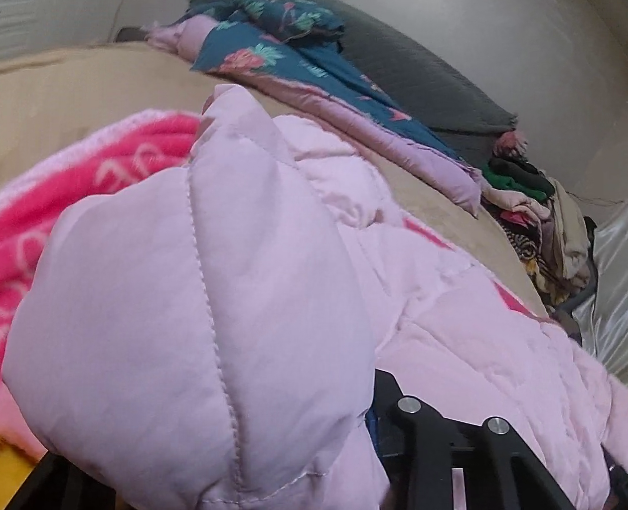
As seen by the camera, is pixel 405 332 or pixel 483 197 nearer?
pixel 405 332

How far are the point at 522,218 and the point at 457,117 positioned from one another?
2.326ft

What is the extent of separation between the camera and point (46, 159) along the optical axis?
8.76 inches

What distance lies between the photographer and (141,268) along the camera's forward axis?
0.051 meters

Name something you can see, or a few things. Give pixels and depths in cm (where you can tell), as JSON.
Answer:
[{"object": "quilted pink jacket", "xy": [199, 305], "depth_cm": 5.2}, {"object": "bed", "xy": [16, 119]}]

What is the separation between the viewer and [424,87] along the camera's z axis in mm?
1527

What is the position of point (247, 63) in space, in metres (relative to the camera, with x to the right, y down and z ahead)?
(-0.208, -0.645, 0.868)

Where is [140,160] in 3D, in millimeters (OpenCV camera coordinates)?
(-179, -103, 275)

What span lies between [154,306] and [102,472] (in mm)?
36

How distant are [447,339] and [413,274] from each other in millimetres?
46

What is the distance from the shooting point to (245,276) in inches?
2.24

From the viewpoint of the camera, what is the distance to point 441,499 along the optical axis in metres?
0.043

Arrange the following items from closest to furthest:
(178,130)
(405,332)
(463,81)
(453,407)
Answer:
(453,407), (405,332), (178,130), (463,81)

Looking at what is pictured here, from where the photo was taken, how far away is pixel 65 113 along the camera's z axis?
0.328 metres

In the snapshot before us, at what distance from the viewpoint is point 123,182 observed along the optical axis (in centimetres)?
24.8

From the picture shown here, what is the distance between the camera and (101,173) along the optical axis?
23.2 cm

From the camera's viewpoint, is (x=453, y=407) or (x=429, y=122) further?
(x=429, y=122)

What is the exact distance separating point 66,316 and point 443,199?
3.535ft
